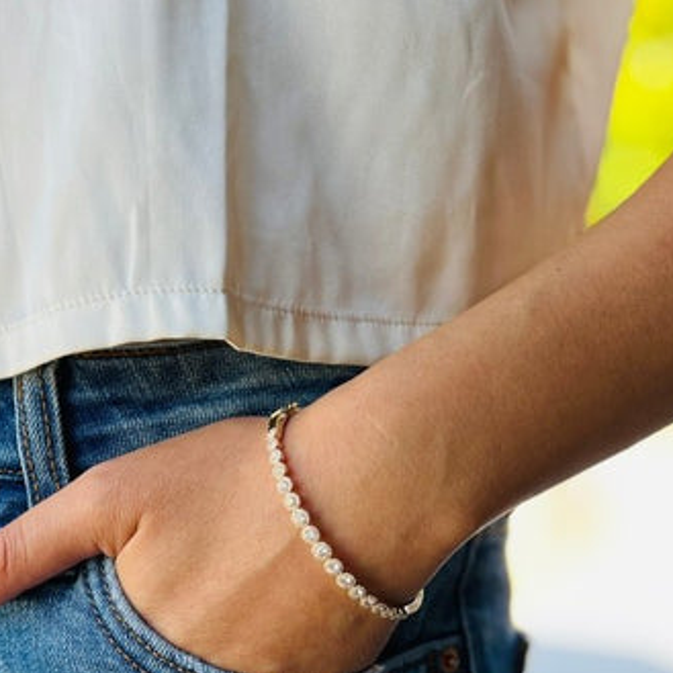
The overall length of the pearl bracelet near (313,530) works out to 6 centimetres.
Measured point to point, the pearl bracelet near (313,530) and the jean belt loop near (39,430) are 9 centimetres apart.
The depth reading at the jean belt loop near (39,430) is 68 centimetres.
